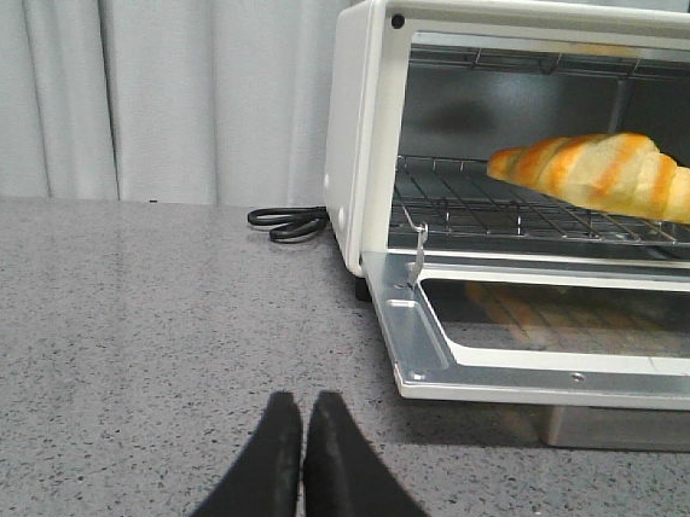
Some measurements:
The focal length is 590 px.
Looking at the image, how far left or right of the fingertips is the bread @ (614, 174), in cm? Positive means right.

20.5

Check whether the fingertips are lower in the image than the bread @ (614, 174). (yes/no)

Yes.

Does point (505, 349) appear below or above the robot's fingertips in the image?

Above.

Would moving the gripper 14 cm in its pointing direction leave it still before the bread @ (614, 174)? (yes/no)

Yes.

